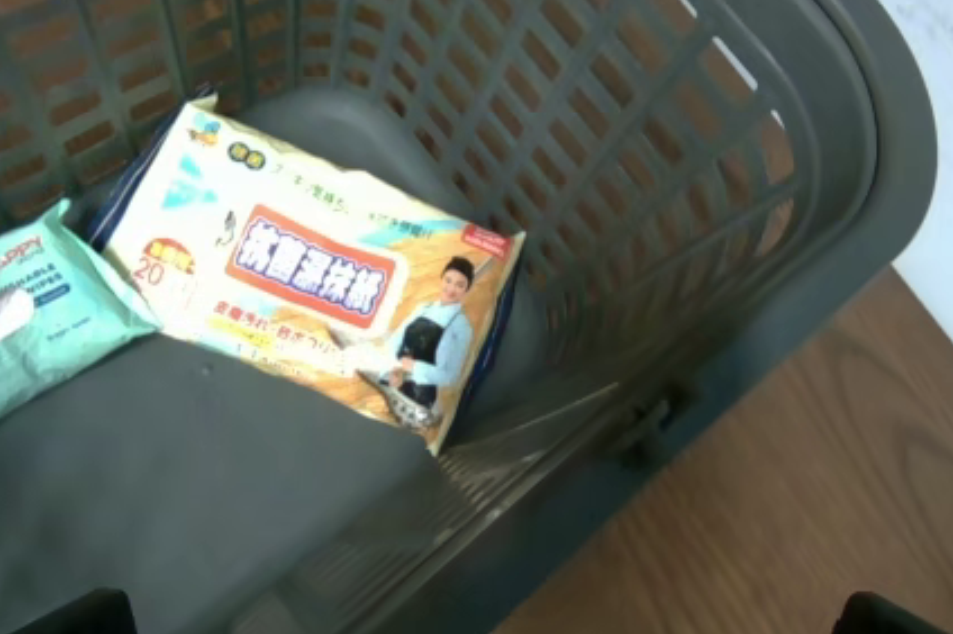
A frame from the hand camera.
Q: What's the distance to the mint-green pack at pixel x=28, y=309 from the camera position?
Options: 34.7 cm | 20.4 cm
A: 34.7 cm
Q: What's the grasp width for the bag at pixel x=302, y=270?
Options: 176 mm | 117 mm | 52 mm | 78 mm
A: 117 mm
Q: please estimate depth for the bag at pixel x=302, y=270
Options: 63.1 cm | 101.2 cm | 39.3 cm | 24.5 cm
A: 39.3 cm
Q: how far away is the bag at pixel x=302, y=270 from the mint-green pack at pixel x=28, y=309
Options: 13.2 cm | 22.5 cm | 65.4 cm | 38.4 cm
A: 13.2 cm
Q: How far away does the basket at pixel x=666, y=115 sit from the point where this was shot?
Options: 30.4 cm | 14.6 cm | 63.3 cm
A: 30.4 cm
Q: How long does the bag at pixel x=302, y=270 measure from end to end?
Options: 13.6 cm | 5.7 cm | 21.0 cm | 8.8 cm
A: 21.0 cm
